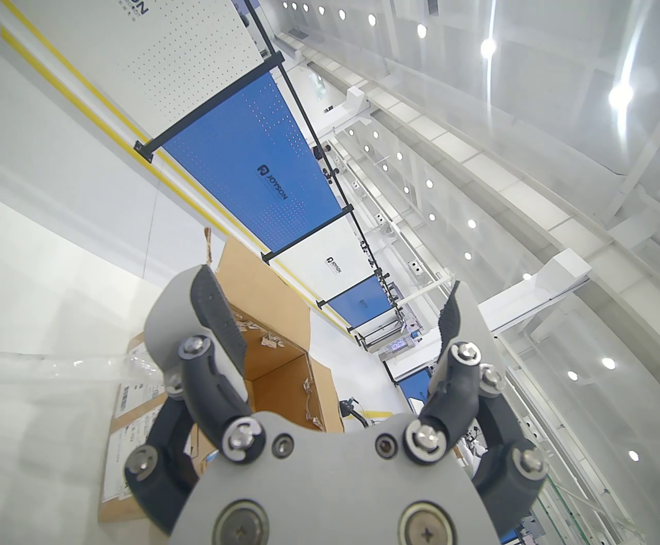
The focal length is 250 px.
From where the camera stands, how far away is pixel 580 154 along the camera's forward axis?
4807mm

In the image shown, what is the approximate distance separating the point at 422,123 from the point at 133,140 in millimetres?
8627

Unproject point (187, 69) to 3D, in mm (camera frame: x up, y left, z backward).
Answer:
(1272, 932, -1452)

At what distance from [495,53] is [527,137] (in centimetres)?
205.6

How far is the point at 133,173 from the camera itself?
1.500 metres

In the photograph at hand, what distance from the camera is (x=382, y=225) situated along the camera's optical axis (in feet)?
28.980

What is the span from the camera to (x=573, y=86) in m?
4.219

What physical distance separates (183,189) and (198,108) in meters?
0.608

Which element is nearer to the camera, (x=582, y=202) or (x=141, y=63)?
(x=141, y=63)

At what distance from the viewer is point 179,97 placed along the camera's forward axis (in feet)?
5.053

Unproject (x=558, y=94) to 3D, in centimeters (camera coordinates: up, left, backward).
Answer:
(365.0, -453.4, -454.7)

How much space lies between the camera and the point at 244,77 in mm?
1568

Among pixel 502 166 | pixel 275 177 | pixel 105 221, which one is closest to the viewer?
pixel 105 221

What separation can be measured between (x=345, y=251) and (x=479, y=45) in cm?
645.0

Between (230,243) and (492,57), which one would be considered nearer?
(230,243)

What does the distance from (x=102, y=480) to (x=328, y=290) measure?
3522mm

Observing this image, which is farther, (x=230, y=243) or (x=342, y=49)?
(x=342, y=49)

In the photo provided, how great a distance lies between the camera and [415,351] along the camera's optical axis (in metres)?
6.752

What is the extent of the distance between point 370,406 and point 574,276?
491.6 centimetres

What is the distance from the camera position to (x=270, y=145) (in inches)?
76.88

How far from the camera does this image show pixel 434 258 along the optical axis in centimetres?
853.5

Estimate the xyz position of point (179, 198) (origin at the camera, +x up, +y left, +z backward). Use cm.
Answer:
(56.8, 120.6, -184.9)

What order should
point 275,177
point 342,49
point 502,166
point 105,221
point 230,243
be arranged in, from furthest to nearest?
point 342,49 > point 502,166 > point 275,177 > point 105,221 > point 230,243
